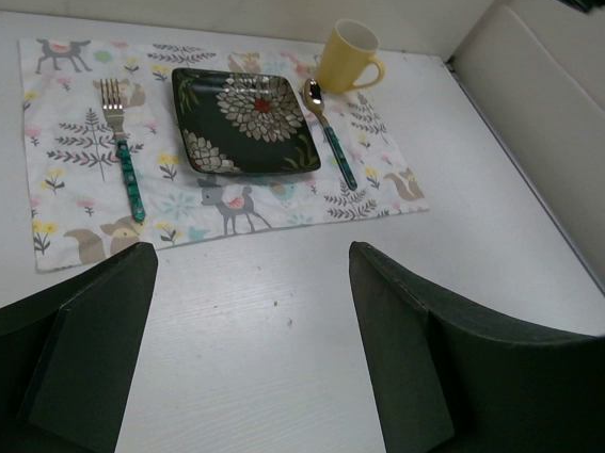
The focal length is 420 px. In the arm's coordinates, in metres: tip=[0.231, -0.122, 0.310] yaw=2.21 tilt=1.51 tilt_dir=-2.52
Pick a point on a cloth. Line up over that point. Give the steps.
Cloth: pixel (84, 225)
Where the gripper would land: (160, 404)
Error right in the picture ≈ -0.108 m
Error up in the picture ≈ 0.174 m
Picture right, in the arm's axes = (cos(yaw), sin(yaw)) = (cos(2.21), sin(2.21)) = (-0.597, 0.803)
Picture up, in the arm's axes = (-sin(yaw), cos(yaw)) = (-0.803, -0.597)
Move = error right · picture right + error up · picture up = -0.108 · (-0.597, 0.803) + 0.174 · (-0.803, -0.597) = (-0.075, -0.191) m
New position = tip + move = (0.231, -0.122) + (-0.075, -0.191) = (0.156, -0.313) m
Distance to move = √((-0.075)² + (-0.191)²) = 0.205 m
Already lined up (within 0.02 m)? 0.205 ≥ 0.02, so no
